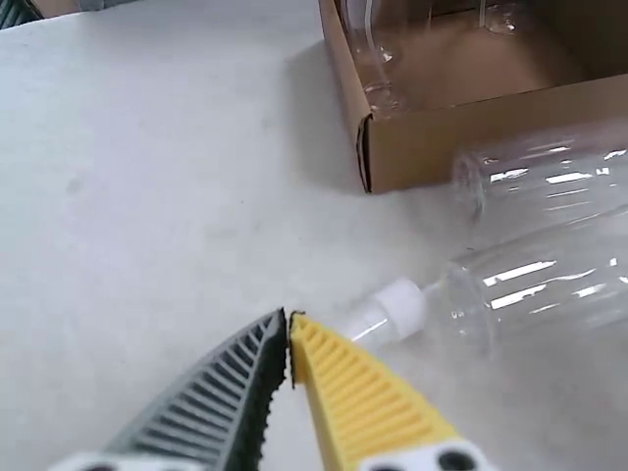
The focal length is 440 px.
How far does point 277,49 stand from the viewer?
1.241 feet

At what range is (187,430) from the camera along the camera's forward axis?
8.6 centimetres

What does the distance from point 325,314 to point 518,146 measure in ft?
0.49

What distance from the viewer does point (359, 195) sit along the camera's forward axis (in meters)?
0.28

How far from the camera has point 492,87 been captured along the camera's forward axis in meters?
0.32

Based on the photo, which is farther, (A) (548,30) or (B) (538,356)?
(A) (548,30)

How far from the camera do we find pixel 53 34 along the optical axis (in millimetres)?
441

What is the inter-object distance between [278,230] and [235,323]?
2.52 inches

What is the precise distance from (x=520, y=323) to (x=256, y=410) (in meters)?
0.17

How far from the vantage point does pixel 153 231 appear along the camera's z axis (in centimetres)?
28.8

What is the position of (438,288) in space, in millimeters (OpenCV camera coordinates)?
(66, 28, 238)

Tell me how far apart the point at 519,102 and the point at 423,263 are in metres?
0.10

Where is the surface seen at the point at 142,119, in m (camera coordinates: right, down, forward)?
(-0.137, -0.093, 0.353)

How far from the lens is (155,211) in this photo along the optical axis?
0.975 ft

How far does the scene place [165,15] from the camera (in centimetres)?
43.2

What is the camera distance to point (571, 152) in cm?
26.5

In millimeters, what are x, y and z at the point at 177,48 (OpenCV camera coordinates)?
(-124, -169, 399)

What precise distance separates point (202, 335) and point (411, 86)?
0.23 metres

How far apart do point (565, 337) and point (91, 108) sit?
0.38 meters

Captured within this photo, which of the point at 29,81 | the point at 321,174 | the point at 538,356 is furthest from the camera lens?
the point at 29,81

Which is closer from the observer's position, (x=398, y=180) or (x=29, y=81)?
(x=398, y=180)

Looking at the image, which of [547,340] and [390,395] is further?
[547,340]

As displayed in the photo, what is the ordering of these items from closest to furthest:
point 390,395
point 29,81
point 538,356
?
point 390,395
point 538,356
point 29,81
